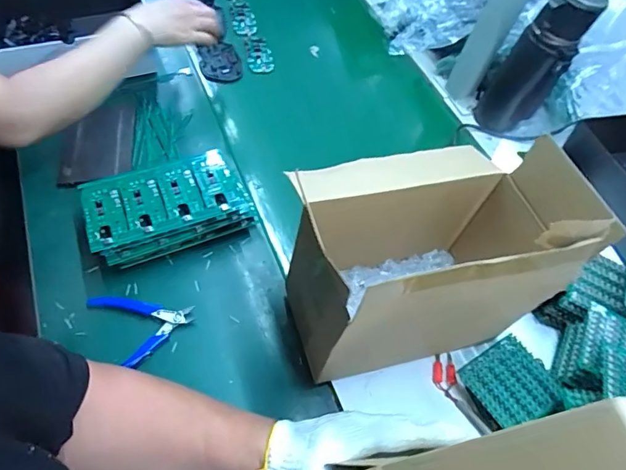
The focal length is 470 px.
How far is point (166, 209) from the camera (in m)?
0.59
